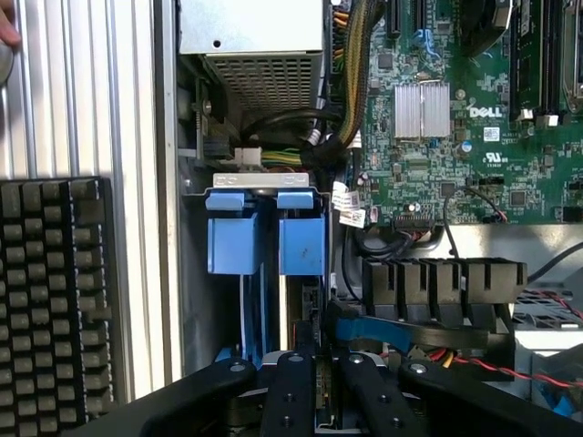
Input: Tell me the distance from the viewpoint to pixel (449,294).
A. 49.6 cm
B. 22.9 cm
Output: B.
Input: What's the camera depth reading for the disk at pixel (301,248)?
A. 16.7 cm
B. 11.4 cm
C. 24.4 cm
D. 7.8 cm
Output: A.
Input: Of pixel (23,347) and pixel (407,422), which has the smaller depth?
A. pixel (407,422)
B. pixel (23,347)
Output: A.
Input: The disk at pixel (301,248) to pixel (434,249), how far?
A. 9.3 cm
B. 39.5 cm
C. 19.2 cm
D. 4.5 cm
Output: C.
